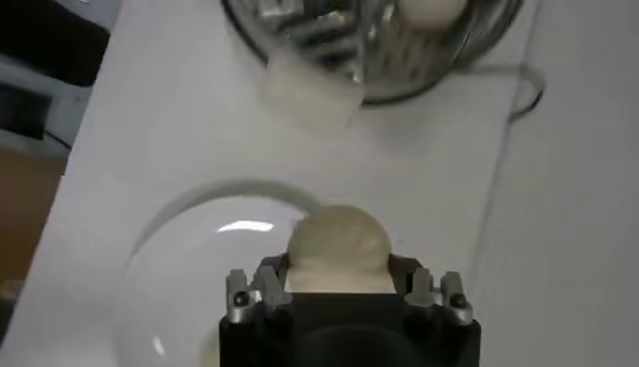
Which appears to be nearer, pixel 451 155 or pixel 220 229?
pixel 220 229

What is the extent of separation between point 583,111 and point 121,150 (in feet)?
2.455

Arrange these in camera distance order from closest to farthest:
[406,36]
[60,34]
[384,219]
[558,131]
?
[406,36], [384,219], [558,131], [60,34]

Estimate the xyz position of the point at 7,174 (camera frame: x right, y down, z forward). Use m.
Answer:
(-0.999, -0.035, 1.027)

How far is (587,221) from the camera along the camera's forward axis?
1.891 feet

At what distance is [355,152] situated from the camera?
1.608ft

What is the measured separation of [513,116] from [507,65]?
8.6 cm

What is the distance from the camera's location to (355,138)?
490mm

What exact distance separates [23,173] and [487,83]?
52.50 inches

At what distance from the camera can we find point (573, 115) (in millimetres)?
571

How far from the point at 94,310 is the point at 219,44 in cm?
38.9

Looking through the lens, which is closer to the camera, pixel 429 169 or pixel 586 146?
pixel 429 169

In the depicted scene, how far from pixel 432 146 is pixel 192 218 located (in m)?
0.371

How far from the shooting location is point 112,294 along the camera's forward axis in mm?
422

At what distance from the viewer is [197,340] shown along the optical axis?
0.441 m

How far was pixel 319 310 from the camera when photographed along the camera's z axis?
14.9 centimetres

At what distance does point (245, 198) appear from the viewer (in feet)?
1.439

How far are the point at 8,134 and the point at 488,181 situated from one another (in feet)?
3.728

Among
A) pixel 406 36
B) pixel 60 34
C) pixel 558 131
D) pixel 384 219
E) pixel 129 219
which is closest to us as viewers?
pixel 406 36

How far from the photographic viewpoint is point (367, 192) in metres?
0.494

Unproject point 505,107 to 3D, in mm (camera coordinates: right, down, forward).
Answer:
(305, -130, 544)

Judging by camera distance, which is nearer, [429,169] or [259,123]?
[259,123]

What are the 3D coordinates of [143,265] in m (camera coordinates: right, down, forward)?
(-0.228, 0.103, 0.412)
